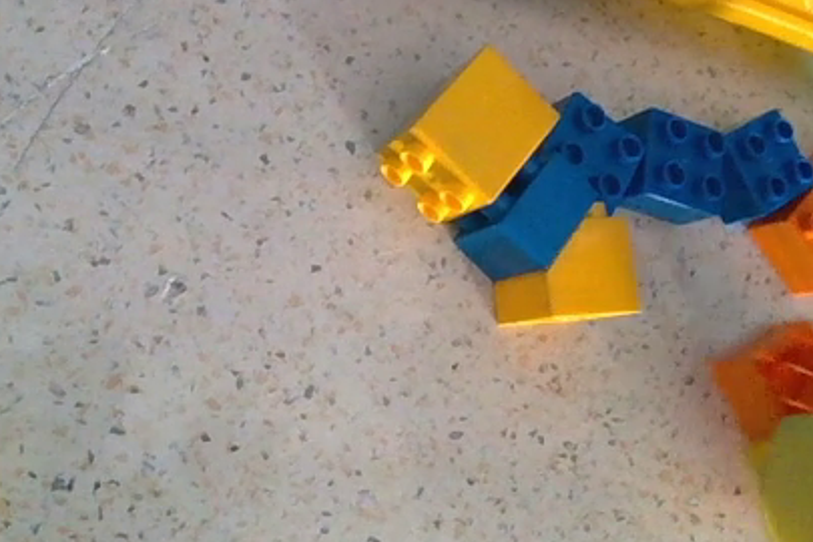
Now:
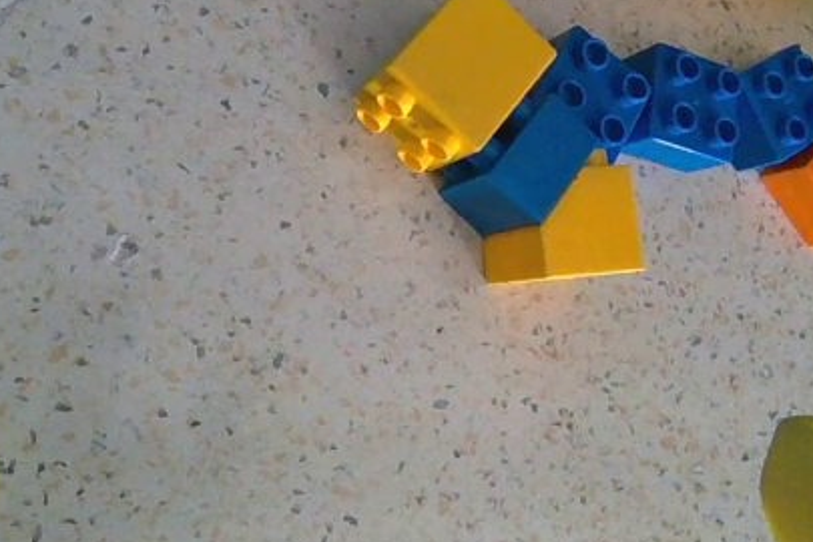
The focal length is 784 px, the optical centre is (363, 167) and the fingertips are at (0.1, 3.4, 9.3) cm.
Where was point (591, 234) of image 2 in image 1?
[592, 280]
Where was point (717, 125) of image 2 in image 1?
[705, 181]
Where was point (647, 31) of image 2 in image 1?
[640, 96]
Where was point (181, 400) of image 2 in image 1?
[222, 426]
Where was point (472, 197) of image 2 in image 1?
[484, 245]
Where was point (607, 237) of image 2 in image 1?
[606, 283]
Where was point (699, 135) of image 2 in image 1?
[689, 190]
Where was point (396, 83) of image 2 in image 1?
[417, 141]
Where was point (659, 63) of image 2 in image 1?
[652, 125]
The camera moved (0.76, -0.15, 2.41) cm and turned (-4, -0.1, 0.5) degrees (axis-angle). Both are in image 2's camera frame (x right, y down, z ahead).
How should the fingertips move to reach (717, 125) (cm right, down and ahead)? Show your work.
Same point in image 1: (705, 181)
Lens distortion: small
Without the rotation = (705, 181) rotated by (4, 0.1, -0.5) degrees = (707, 123)
Disparity in x = 707 − 717 = -10 px
Pixels from centre = 707 − 363 = 344 px
Depth = (focal length × move right − pixels from centre × move ahead) ÷ disparity = (784 × 0.76 − 344 × 2.41) ÷ (-10) = (595.84 − 829.04) ÷ (-10) = -233.2 ÷ (-10) = 23.3 cm
Right of the camera = (x − centre x) × depth ÷ focal length = (717 − 363) × 23.3 ÷ 784 = 10.5 cm
Down from the camera = (y − centre y) × depth ÷ focal length = (125 − 167) × 23.3 ÷ 784 = -1.2 cm
From the fingertips = (right, down, depth) − fingertips = (10.5, -1.2, 23.3) − (0.1, 3.4, 9.3) = (10.4, -4.6, 14.0) cm
Would the fingertips close on that exact spot? no
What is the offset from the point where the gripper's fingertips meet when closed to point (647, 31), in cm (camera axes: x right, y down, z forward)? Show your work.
Same point in image 1: (640, 96)
Lens distortion: small
Without the rotation = (640, 96) rotated by (4, 0.1, -0.5) degrees = (643, 38)
Disparity in y = 38 − 31 = 7 px, too small to triangulate
Estimated depth ≈ 26.3 cm
Right of the camera = (x − centre x) × depth ÷ focal length = (647 − 363) × 26.3 ÷ 784 = 9.5 cm
Down from the camera = (y − centre y) × depth ÷ focal length = (31 − 167) × 26.3 ÷ 784 = -4.6 cm
From the fingertips = (right, down, depth) − fingertips = (9.5, -4.6, 26.3) − (0.1, 3.4, 9.3) = (9.4, -8.0, 17.0) cm
Would the fingertips close on that exact spot? no
